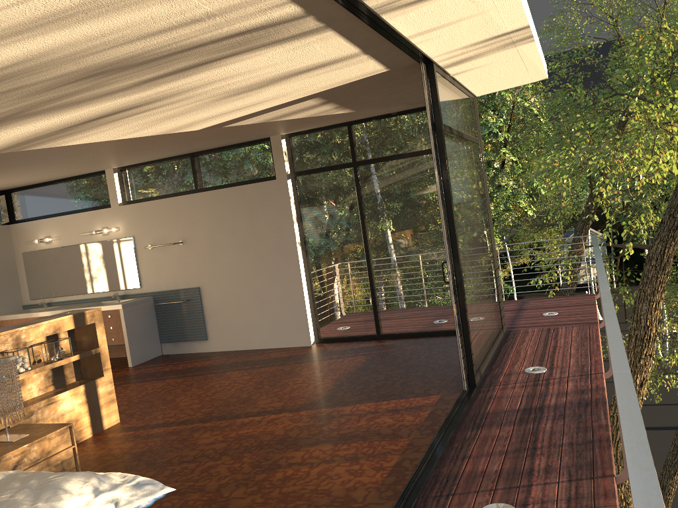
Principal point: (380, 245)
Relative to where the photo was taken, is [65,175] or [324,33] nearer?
[324,33]

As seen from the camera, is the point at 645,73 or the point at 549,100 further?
the point at 549,100

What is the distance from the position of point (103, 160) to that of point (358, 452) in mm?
4069

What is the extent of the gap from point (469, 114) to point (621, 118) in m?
2.11

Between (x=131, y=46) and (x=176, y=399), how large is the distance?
11.7 ft

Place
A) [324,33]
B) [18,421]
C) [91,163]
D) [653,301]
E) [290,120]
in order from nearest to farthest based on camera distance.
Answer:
[324,33] < [18,421] < [290,120] < [91,163] < [653,301]

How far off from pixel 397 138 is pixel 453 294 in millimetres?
2530

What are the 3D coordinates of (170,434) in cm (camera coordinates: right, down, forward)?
(-157, 142, 439)

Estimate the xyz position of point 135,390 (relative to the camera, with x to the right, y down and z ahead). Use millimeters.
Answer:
(-2456, 1460, 5873)

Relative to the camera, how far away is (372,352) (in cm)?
609

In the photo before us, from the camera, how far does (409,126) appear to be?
631 centimetres

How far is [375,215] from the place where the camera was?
653 cm

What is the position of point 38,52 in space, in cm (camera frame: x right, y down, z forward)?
(-147, -83, 252)

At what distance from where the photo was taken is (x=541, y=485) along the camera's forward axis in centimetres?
285

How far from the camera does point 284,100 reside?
429 cm

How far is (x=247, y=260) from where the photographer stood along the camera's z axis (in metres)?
7.01

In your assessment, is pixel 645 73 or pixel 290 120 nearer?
pixel 290 120

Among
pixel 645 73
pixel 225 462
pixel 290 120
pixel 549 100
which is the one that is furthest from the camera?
pixel 549 100

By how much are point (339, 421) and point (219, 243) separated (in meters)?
3.61

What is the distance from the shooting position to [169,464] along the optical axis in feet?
12.5

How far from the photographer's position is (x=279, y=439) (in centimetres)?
397

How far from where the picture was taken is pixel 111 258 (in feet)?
25.1

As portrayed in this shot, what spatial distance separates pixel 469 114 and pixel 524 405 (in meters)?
2.87
